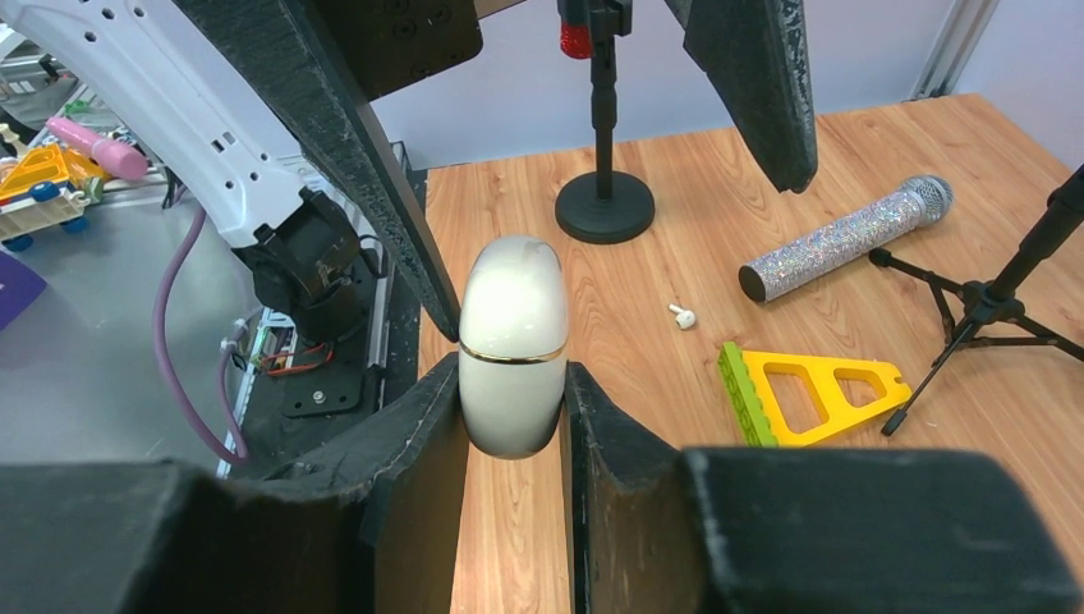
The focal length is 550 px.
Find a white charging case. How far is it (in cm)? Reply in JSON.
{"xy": [513, 316], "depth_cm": 10.2}
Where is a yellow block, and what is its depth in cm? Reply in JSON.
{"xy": [818, 370], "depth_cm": 44.6}
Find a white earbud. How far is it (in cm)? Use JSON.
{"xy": [687, 319], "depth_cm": 50.0}
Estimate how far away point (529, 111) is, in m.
0.721
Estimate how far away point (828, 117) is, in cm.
68.8
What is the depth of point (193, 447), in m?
0.471
